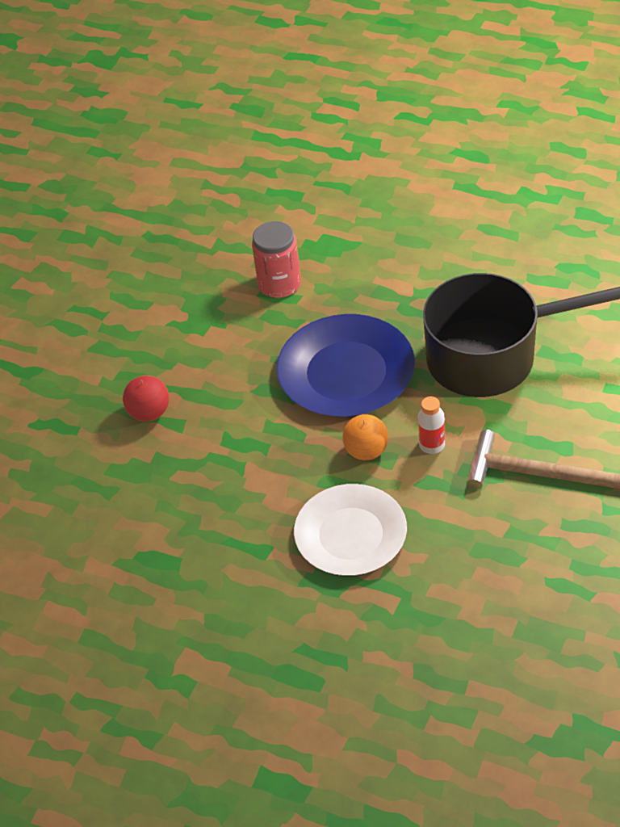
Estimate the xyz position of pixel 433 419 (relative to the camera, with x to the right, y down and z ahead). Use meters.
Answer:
(0.209, 0.010, 2.635)

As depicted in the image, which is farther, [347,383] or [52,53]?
[52,53]

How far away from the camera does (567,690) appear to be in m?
2.375

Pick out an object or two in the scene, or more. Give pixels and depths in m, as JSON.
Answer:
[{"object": "hammer", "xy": [530, 467], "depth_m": 2.630}, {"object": "bottle", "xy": [431, 426], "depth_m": 2.641}]

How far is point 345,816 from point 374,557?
1.481 ft

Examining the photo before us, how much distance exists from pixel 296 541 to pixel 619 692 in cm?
57.4

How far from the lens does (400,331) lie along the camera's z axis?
285.9 centimetres

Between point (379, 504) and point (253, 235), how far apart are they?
0.601 meters

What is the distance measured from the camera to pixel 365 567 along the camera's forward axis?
2536 millimetres

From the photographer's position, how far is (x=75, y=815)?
7.568ft

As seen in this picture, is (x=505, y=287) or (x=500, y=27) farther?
(x=500, y=27)

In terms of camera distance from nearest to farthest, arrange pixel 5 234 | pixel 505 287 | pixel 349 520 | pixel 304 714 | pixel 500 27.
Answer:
pixel 304 714 → pixel 349 520 → pixel 505 287 → pixel 5 234 → pixel 500 27

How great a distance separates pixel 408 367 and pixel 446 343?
0.330 feet

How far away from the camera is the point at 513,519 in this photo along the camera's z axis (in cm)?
259.1

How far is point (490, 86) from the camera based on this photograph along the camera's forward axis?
3339 mm

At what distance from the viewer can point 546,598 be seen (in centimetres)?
248.5

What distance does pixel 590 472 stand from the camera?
2609mm

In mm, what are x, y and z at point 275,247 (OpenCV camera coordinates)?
(-63, -305, 2877)
